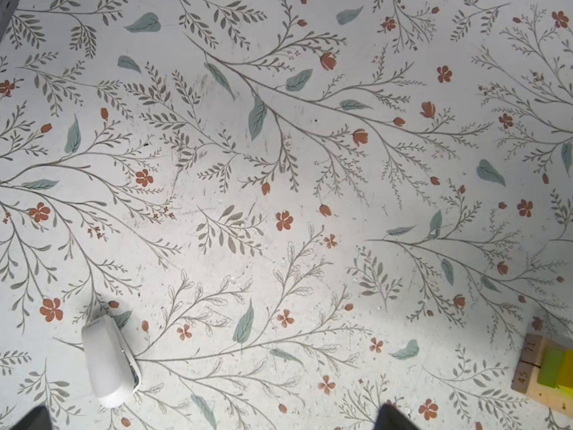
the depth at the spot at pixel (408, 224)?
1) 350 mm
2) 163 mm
1) 350 mm
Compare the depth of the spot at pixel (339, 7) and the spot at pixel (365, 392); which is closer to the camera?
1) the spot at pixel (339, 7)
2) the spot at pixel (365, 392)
2) the spot at pixel (365, 392)
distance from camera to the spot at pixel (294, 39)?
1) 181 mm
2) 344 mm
2) 344 mm
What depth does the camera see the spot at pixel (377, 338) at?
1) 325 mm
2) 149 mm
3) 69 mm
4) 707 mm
1) 325 mm
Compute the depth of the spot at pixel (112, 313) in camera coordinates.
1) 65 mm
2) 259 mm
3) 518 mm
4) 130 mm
2) 259 mm
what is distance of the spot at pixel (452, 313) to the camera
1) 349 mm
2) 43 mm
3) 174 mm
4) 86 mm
1) 349 mm
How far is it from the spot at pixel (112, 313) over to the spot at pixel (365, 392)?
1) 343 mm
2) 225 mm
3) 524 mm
2) 225 mm
